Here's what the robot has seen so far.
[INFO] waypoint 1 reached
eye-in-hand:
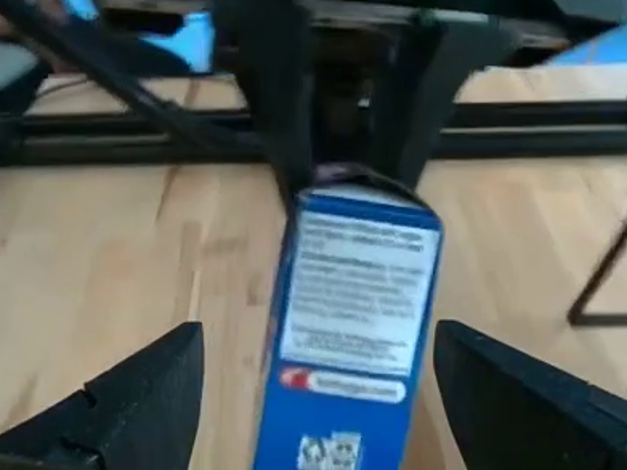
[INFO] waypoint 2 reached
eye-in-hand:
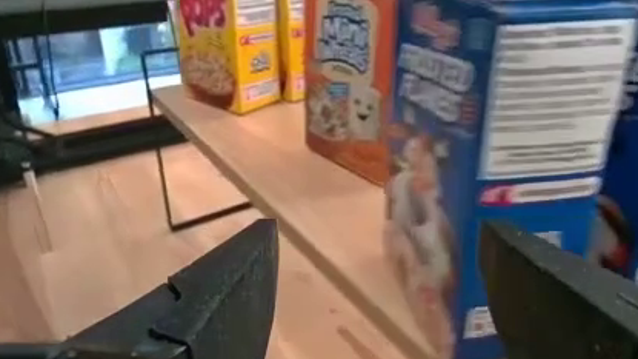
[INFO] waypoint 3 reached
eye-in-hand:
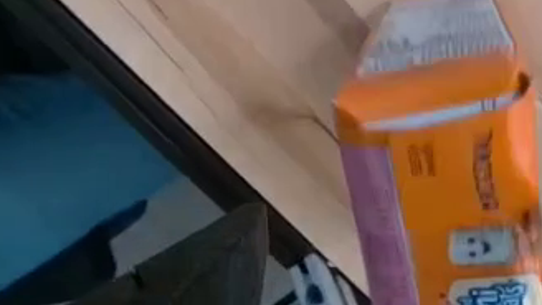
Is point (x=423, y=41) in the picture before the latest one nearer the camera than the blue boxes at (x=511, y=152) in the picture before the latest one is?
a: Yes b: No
b: No
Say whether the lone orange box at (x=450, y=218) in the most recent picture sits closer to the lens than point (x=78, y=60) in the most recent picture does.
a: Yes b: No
a: Yes
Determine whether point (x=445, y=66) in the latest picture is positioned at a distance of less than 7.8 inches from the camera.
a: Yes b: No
a: Yes
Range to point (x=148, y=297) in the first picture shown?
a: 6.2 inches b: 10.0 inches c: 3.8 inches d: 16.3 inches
d: 16.3 inches
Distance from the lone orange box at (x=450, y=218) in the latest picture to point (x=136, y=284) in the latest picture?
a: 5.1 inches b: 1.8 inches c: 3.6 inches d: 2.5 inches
d: 2.5 inches
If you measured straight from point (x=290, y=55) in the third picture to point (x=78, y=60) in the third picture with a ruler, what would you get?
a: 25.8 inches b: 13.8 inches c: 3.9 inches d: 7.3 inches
c: 3.9 inches
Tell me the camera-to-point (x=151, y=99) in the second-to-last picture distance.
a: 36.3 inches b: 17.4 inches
b: 17.4 inches
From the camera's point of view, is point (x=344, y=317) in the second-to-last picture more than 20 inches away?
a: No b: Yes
a: No
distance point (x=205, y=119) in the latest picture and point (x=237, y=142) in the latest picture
0.7 inches
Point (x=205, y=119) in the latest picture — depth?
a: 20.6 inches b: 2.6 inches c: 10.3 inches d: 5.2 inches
c: 10.3 inches
